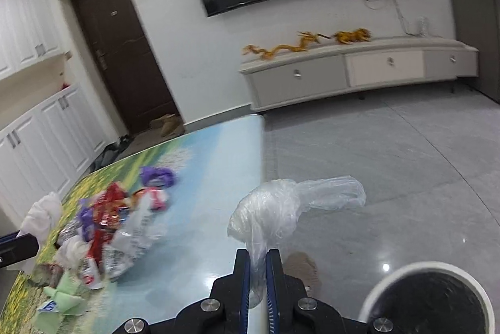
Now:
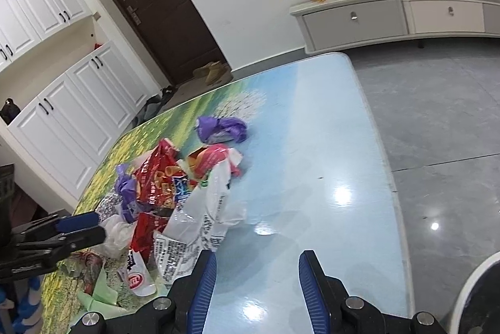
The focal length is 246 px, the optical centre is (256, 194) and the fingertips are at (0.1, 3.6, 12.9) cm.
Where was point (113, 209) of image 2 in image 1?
[75, 231]
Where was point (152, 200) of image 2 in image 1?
[104, 223]
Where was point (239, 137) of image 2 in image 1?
[168, 183]
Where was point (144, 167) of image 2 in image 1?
[100, 199]
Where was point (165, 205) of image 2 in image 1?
[112, 226]
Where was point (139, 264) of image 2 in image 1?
[92, 267]
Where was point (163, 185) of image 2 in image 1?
[112, 213]
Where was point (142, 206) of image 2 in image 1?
[98, 226]
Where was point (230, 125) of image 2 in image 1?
[163, 173]
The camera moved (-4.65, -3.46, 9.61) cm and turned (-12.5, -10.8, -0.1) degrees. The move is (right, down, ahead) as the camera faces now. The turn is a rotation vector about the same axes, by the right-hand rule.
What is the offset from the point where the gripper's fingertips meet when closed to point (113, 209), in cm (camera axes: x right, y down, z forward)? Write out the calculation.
Match in image 1: (75, 231)
Lens distortion: too large to triangulate
Depth: about 29.6 cm
Right of the camera: about -19.5 cm
Down from the camera: about 1.9 cm
From the fingertips = (right, down, depth) - fingertips = (-19.5, 1.9, 29.6) - (0.1, 3.6, 12.9) = (-19.6, -1.7, 16.7) cm
Is that point where the fingertips would close? no
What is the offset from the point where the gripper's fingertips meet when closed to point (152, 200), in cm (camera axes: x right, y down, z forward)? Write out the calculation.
Match in image 1: (104, 223)
Lens distortion: too large to triangulate
Depth: about 22.1 cm
Right of the camera: about -10.0 cm
Down from the camera: about 0.5 cm
From the fingertips = (right, down, depth) - fingertips = (-10.0, 0.5, 22.1) - (0.1, 3.6, 12.9) = (-10.1, -3.1, 9.2) cm
Is that point where the fingertips would close? no
